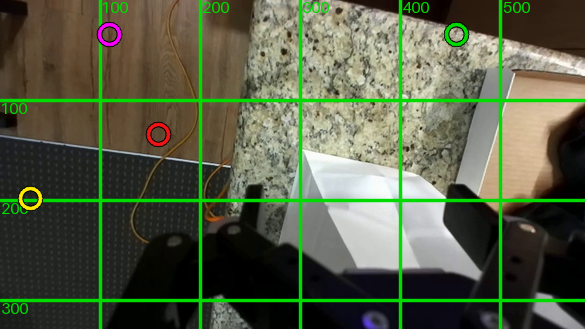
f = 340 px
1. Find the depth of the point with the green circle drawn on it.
Looking through the camera, the point with the green circle drawn on it is about 0.364 m away.
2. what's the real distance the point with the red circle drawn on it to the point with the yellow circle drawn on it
The estimated distance from the point with the yellow circle drawn on it to the point with the red circle drawn on it is 0.499 m.
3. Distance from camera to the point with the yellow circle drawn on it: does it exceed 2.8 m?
No.
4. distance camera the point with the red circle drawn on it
The point with the red circle drawn on it sits 1.209 m from the camera.
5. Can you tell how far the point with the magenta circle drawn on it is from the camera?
Relative to the camera, the point with the magenta circle drawn on it sits at a depth of 1.096 m.
